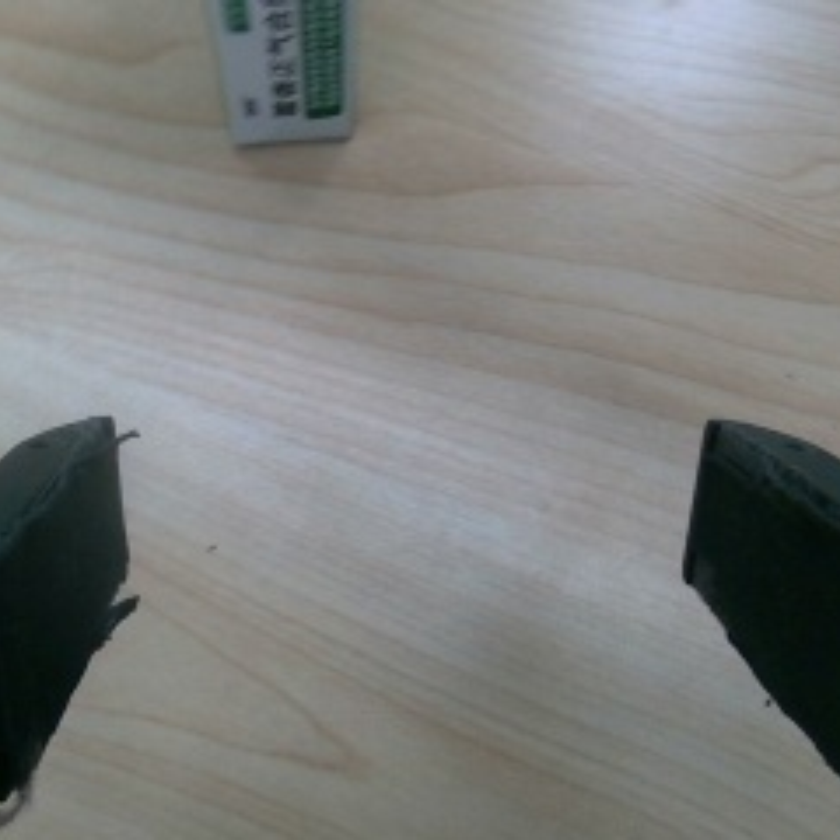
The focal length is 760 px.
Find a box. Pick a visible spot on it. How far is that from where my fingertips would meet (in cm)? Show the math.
Where the fingertips would meet: at (404, 478), depth: about 11.2 cm
Box: at (285, 71), depth: about 15.6 cm
Ahead = object depth - fingertip depth = 15.6 - 11.2 = 4.4 cm
Right of the fingertips: about -2.1 cm
Down from the fingertips: about -8.0 cm
Distance = sqrt(ahead^2 + right^2 + down^2) = sqrt(4.4^2 + (-2.1)^2 + (-8.0)^2) = 9.4 cm
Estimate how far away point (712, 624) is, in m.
0.136
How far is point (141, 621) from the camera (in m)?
0.135
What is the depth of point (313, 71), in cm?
15.7
